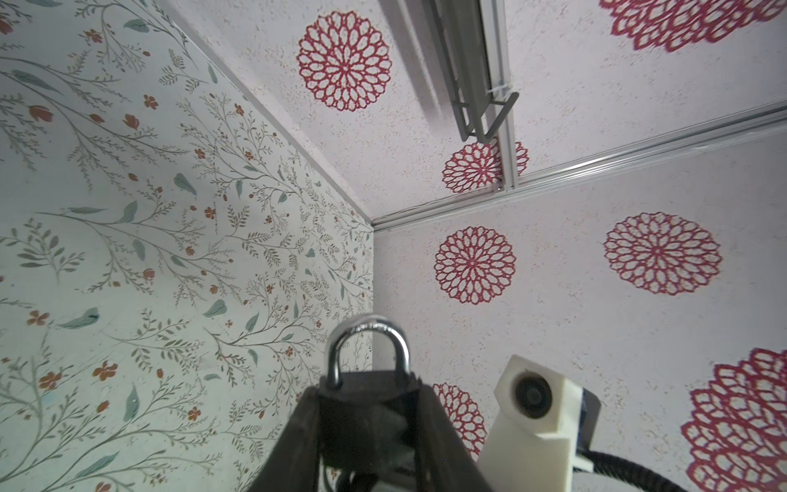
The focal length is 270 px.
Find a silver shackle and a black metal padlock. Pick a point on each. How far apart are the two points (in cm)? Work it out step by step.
Silver shackle: at (370, 322), depth ≈ 8.3 cm
Black metal padlock: at (370, 400), depth ≈ 8.0 cm
Offset across the image ≈ 2.1 cm
Depth offset = 8.3 - 8.0 = 0.3 cm
Distance = sqrt(offset across the image^2 + depth offset^2) = sqrt(2.1^2 + 0.3^2) = 2.1 cm
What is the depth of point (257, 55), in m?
0.490
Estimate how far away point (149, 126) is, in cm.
34.1
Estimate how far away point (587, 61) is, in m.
0.478
